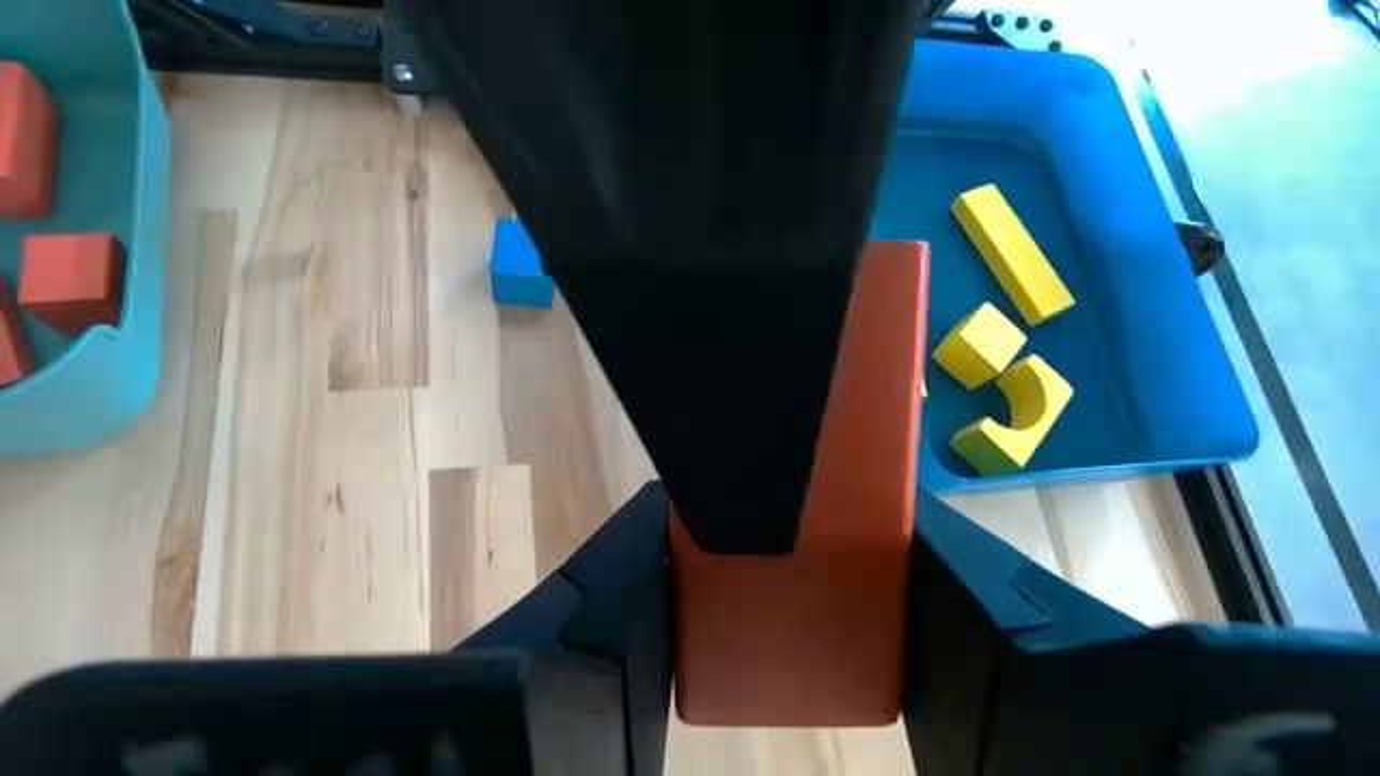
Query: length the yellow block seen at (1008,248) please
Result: 8.9 centimetres
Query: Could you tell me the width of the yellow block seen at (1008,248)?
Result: 3.2 centimetres
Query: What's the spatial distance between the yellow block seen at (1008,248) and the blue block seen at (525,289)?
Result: 28.1 centimetres
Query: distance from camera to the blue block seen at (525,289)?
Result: 33.8 centimetres
